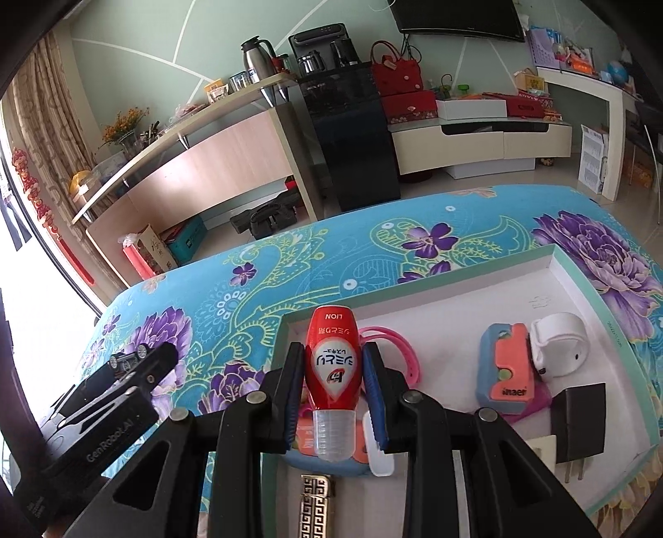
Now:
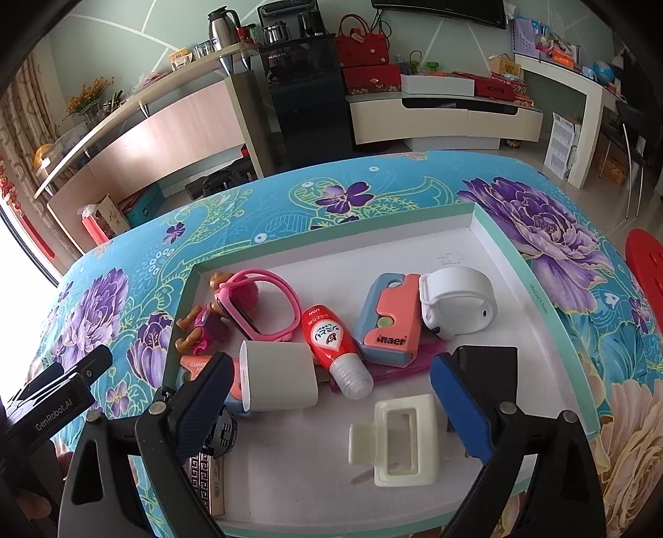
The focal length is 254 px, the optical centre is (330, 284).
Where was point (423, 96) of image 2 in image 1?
[460, 121]
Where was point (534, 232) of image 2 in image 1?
[600, 266]
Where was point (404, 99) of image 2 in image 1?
[443, 126]
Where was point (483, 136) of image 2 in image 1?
[520, 158]
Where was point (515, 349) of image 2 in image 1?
[604, 384]
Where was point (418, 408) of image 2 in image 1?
[543, 448]
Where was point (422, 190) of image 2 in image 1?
[500, 231]
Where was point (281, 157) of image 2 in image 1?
[325, 190]
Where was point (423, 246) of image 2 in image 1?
[515, 290]
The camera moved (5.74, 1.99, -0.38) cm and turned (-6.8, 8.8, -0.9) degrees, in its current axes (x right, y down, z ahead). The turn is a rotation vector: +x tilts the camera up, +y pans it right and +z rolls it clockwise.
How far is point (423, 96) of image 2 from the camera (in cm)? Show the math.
Same point in image 1: (460, 121)
Lens distortion: too large to triangulate
Depth by eye ~ 94.5 cm
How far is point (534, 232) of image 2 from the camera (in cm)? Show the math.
Same point in image 1: (600, 266)
Lens distortion: too large to triangulate
Depth by eye ~ 20.7 cm
